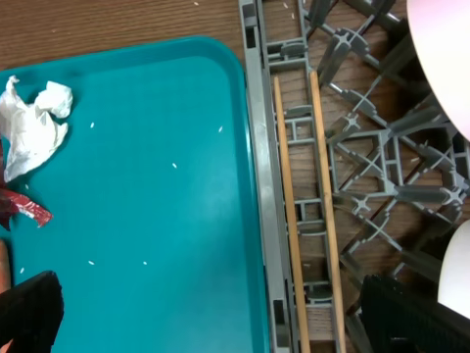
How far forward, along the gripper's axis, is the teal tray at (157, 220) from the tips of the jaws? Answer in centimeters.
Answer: Approximately 19.5 cm.
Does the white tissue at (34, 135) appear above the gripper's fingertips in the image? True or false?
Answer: True.
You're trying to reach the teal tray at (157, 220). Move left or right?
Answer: Left.
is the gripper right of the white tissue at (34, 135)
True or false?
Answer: True.
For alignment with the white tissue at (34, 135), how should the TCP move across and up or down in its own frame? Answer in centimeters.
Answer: Left: 17.7 cm / down: 2.3 cm.
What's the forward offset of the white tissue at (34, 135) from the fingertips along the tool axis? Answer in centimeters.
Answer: Approximately 22.8 cm.
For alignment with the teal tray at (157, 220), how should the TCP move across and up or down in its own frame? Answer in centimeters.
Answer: Left: 5.5 cm / down: 9.9 cm.
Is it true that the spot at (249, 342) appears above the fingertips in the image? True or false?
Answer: False.
